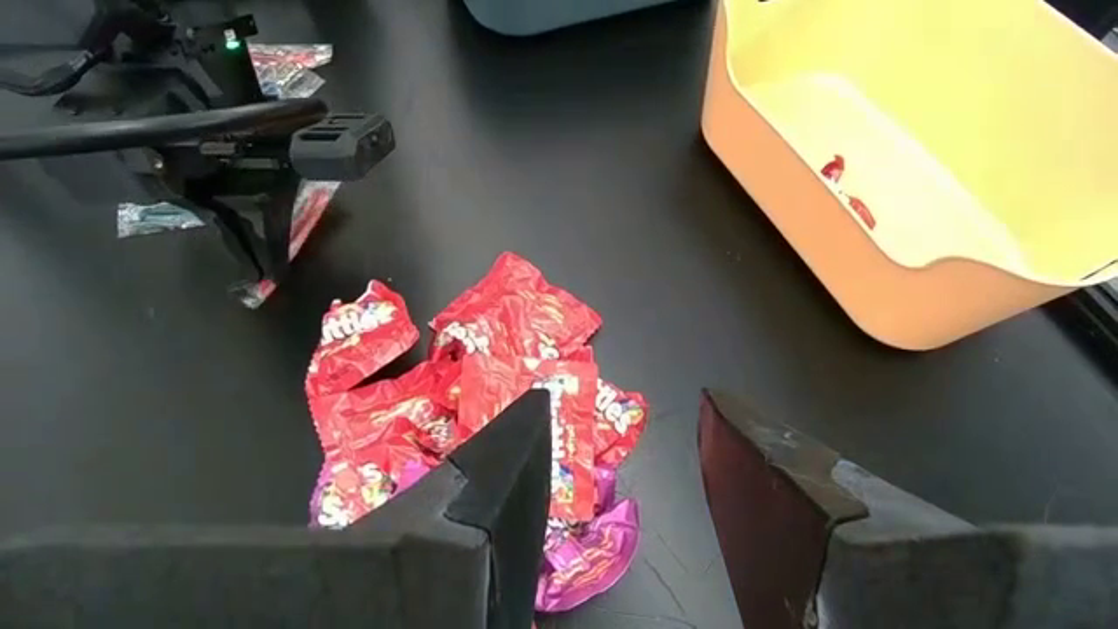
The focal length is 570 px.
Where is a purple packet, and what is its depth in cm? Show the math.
Location: (591, 552)
Opposite edges: (566, 534), (623, 574)
Size in pixels = √((623 − 566)² + (574 − 534)²) = 70 px
Real size ≈ 3.2 cm
Depth = focal length × real size ÷ size in pixels = 570 × 3.2 ÷ 70 = 26.1 cm
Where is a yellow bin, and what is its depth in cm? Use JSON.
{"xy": [940, 98], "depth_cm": 42.5}
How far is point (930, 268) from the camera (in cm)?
28.8
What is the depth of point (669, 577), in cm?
28.9
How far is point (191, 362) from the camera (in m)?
0.331
